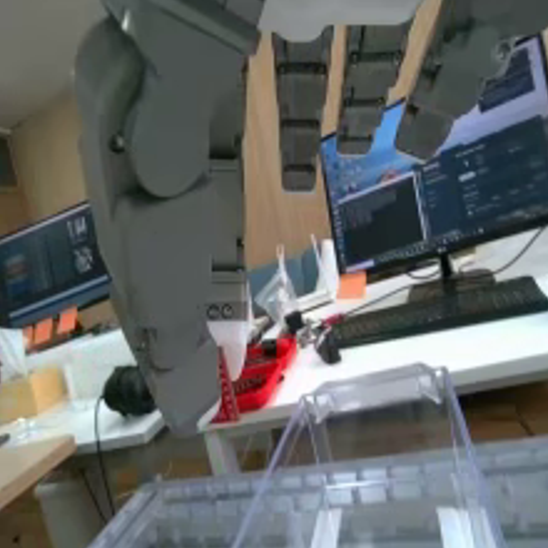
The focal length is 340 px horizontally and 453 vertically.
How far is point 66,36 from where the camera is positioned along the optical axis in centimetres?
317.3

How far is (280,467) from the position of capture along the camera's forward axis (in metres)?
0.20

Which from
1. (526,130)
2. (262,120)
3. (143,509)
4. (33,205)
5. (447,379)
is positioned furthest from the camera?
(33,205)

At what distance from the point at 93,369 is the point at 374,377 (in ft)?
3.39

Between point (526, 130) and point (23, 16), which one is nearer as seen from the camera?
point (526, 130)

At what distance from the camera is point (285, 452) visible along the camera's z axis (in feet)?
0.70

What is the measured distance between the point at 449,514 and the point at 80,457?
87.4 cm

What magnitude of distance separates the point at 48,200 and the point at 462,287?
418.8cm

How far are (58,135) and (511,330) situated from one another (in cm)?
425.1

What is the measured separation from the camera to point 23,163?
12.499ft

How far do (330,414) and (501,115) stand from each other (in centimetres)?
78.8

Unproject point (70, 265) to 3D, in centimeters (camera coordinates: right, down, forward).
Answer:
(-88.0, -2.9, 148.6)

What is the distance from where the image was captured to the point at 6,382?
1.06 metres

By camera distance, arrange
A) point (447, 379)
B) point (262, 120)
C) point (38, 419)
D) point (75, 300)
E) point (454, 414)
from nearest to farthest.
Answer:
point (454, 414) < point (447, 379) < point (38, 419) < point (75, 300) < point (262, 120)

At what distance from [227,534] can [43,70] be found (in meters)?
4.21

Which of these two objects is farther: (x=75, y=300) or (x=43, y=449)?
(x=75, y=300)

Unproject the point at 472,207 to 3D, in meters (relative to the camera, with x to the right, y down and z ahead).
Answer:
(0.473, -0.119, 0.801)

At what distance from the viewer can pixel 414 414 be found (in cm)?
23.2

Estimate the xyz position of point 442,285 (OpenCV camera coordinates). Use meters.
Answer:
(0.433, 0.022, 0.869)

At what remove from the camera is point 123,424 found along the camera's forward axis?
0.78 m

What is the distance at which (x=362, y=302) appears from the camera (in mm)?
1033

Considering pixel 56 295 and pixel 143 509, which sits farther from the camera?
pixel 56 295

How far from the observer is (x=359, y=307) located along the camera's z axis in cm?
100.4
